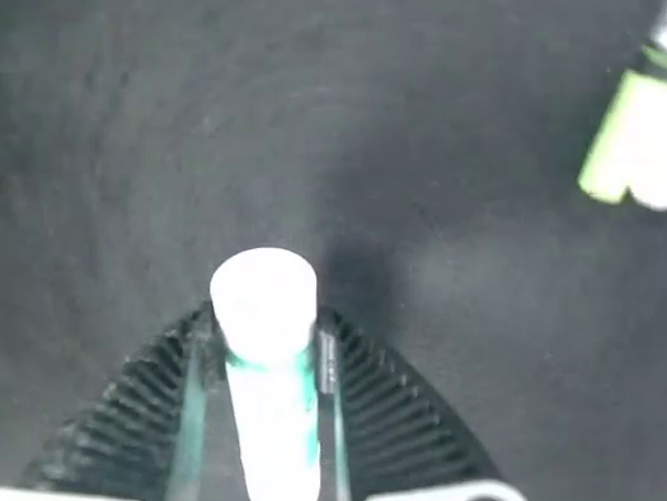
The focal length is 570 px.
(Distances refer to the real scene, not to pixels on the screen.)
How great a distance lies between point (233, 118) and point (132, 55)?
0.025 m

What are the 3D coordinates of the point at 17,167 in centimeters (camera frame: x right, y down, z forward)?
(-7.7, -2.0, 13.8)

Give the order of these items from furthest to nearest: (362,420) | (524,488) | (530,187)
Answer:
(524,488) → (530,187) → (362,420)

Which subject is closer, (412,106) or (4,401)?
(412,106)

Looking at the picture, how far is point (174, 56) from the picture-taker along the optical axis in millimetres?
124

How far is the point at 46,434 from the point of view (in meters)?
0.186

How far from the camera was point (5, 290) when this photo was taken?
0.157 meters

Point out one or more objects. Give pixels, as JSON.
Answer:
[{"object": "green band", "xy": [268, 363]}]

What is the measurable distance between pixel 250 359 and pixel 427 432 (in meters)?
0.043

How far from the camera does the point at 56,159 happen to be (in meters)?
0.137

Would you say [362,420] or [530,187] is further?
[530,187]

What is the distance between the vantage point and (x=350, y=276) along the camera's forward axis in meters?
0.150

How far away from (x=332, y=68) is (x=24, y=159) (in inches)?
3.05

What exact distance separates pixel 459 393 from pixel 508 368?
0.016m

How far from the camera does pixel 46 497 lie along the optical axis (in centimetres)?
7.4

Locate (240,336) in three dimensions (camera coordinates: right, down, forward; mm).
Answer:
(-19, 18, 117)

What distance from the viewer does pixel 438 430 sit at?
93 mm

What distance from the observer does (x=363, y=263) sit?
0.148 meters
